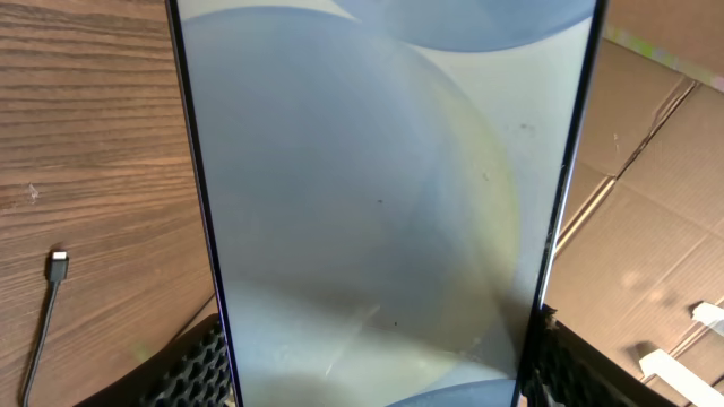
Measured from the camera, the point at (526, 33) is 6.5 centimeters away.
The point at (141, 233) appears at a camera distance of 33.6 centimeters.
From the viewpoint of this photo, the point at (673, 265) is 74.8 centimeters away.
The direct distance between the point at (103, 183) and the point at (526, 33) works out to 30.6 centimeters.
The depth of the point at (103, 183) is 27.3 centimeters.
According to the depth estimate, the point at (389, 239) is 8.0 centimeters from the camera.
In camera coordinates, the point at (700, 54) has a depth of 64.6 centimeters.
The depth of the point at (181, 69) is 6.8 centimeters.
